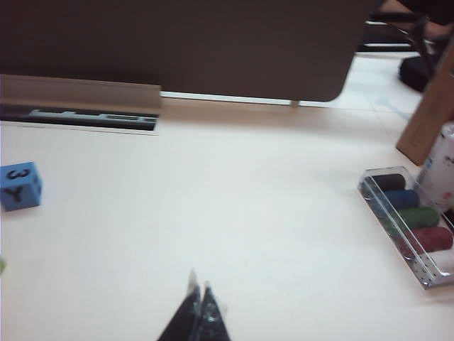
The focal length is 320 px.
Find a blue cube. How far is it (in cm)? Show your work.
Location: (20, 187)
Edge pixels: (16, 164), (23, 208)
Size in the image = √((23 − 16)² + (208 − 164)²) = 45 px
Real size ≈ 7.0 cm
Distance = focal length × real size / size in the image = 320 × 7.0 / 45 = 49.8 cm
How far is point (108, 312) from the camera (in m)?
0.396
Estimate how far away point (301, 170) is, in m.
0.622
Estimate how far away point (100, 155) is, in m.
0.616
